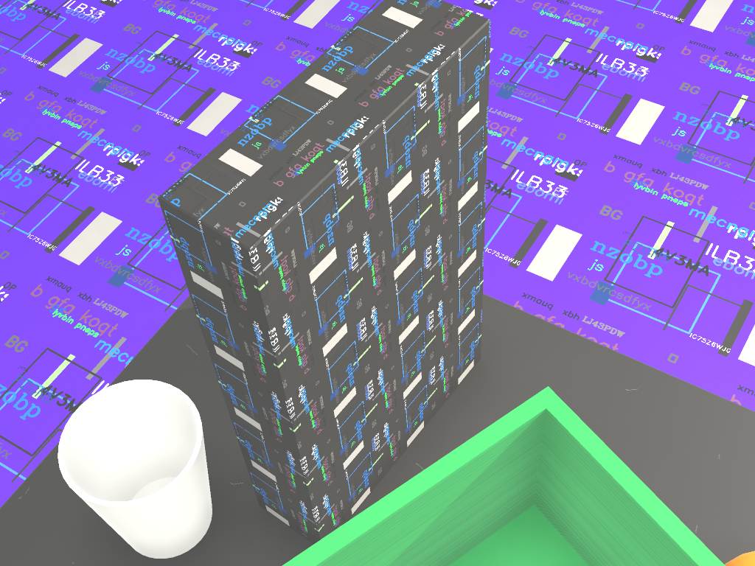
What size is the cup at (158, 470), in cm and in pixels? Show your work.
Real span: about 11.1 cm
Endpoints: (86, 401), (210, 520)
Span in the image = sqrt((210 - 86)^2 + (520 - 401)^2) = 172 px
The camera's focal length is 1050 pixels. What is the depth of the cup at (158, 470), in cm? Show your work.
Distance from the camera = focal length * real span / span in the image = 1050 * 11.1 / 172 = 67.8 cm
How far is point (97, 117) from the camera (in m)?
2.24
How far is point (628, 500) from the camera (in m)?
0.54
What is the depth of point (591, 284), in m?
1.89
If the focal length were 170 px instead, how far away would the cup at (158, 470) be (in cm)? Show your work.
Distance from the camera = focal length * real span / span in the image = 170 * 11.1 / 172 = 11.0 cm
